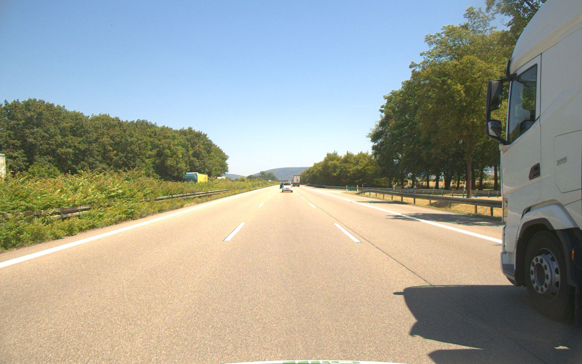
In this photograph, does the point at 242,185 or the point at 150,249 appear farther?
the point at 242,185

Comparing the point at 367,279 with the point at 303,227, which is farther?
the point at 303,227

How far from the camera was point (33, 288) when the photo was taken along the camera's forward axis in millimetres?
6968

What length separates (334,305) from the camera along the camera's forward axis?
6.09m

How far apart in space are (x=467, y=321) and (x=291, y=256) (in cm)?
530

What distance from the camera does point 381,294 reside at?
6.70 metres

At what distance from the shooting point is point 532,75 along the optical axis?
5556mm

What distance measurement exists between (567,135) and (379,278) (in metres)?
3.67

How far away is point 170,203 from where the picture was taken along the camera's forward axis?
27.1 metres

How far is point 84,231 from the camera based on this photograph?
1506 cm

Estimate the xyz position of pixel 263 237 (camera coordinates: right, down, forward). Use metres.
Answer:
(-0.90, 1.57, 13.73)

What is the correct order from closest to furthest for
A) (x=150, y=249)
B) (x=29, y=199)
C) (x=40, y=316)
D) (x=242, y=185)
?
1. (x=40, y=316)
2. (x=150, y=249)
3. (x=29, y=199)
4. (x=242, y=185)

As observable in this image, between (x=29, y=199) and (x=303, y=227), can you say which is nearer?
(x=29, y=199)

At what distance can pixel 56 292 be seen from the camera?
269 inches

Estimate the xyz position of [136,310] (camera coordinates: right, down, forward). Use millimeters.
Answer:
(-1917, 1503, 5898)

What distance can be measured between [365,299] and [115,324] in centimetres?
309

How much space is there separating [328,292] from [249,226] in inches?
419

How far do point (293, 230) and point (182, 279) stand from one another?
8303 millimetres

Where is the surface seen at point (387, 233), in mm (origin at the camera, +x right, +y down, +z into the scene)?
(2790, 1593, 14942)

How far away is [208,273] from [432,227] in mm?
10775

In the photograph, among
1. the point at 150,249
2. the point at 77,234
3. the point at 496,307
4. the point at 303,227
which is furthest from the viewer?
the point at 303,227

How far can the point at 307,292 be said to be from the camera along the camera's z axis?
6.84 metres

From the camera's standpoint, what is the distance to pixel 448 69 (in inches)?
1449
